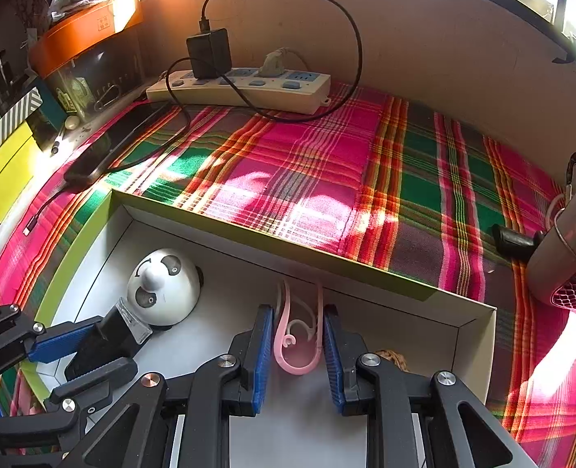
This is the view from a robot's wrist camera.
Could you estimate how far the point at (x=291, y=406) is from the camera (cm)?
10.1 cm
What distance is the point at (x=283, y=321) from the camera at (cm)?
10.8 cm
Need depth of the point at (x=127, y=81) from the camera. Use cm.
35.0 cm
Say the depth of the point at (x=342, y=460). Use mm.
83 mm
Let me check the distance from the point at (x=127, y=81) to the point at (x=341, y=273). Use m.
0.525 m
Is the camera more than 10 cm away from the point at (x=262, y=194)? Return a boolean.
True
